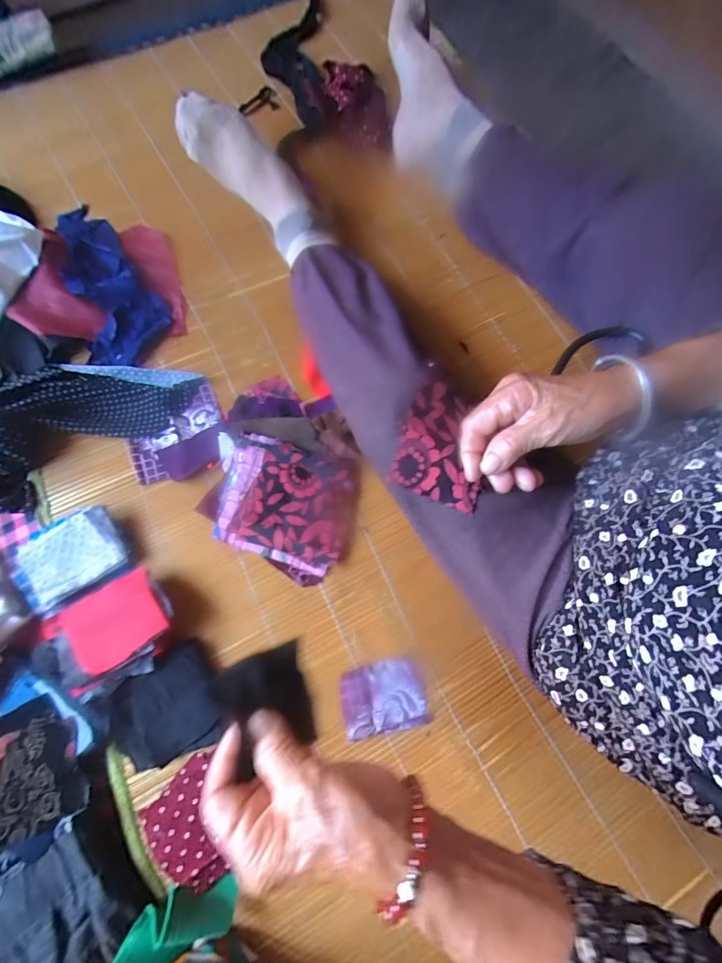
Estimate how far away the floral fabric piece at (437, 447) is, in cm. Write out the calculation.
Edge pixels: (444, 373), (398, 484)
Physical size ≈ 9.8 cm
Apparent size = sqrt((444 - 398)^2 + (484 - 373)^2) = 120 px
Focal length ≈ 400 px
Depth = focal length * physical size / apparent size = 400 * 9.8 / 120 = 32.7 cm
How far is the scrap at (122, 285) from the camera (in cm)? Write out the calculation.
Edge pixels: (84, 204), (135, 366)
Physical size ≈ 20.2 cm
Apparent size = sqrt((135 - 84)^2 + (366 - 204)^2) = 170 px
Depth = focal length * physical size / apparent size = 400 * 20.2 / 170 = 47.5 cm
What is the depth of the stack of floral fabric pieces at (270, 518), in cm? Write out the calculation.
Edge pixels: (206, 498), (342, 558)
Physical size ≈ 15.1 cm
Apparent size = sqrt((342 - 206)^2 + (558 - 498)^2) = 149 px
Depth = focal length * physical size / apparent size = 400 * 15.1 / 149 = 40.5 cm
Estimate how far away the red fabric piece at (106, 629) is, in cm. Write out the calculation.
Edge pixels: (62, 637), (156, 584)
Physical size ≈ 9.5 cm
Apparent size = sqrt((156 - 62)^2 + (637 - 584)^2) = 108 px
Depth = focal length * physical size / apparent size = 400 * 9.5 / 108 = 35.2 cm
